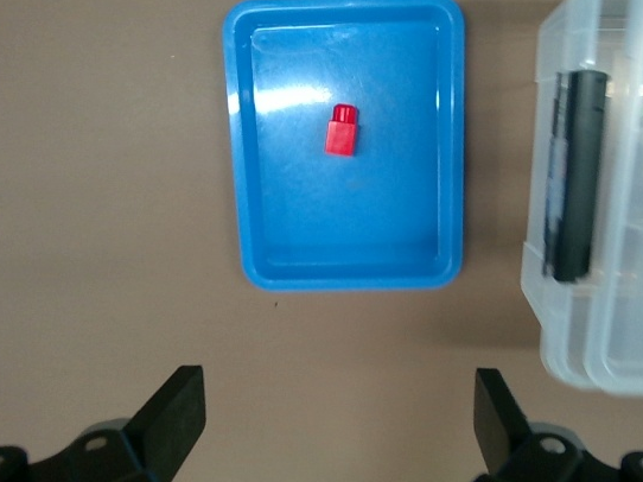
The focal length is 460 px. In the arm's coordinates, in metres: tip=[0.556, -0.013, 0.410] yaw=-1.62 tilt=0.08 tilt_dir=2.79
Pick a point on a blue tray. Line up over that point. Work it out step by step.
Blue tray: pixel (341, 276)
Spot straight below the gripper: (367, 217)
Offset right in the picture ~ -0.034 m
Offset up in the picture ~ -0.072 m
Picture right, in the arm's axes = (cos(yaw), sin(yaw)) = (cos(-1.62), sin(-1.62)) = (-0.049, -0.999)
Picture up, in the arm's axes = (-sin(yaw), cos(yaw)) = (0.999, -0.049)
Move = offset right * picture right + offset up * picture up = -0.034 * (-0.049, -0.999) + (-0.072) * (0.999, -0.049) = (-0.070, 0.037) m
Target = tip + move = (0.556, -0.013) + (-0.070, 0.037) = (0.486, 0.024) m
Length of the move = sqrt((-0.070)**2 + 0.037**2) = 0.079 m
Lined up before the move (within 0.02 m)? 0.079 >= 0.02, so no
